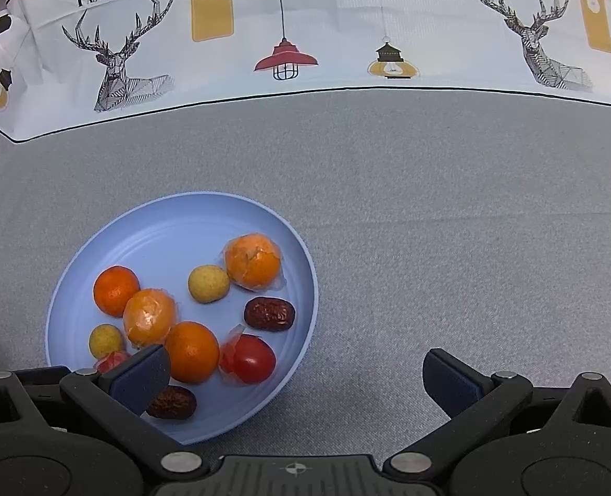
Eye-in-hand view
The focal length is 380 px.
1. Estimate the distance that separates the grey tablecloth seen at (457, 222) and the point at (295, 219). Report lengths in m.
0.133 m
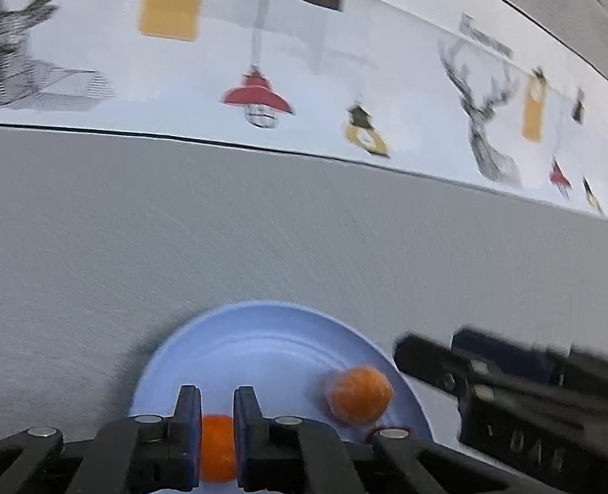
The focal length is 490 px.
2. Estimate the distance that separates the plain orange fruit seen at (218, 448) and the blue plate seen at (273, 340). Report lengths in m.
0.097 m
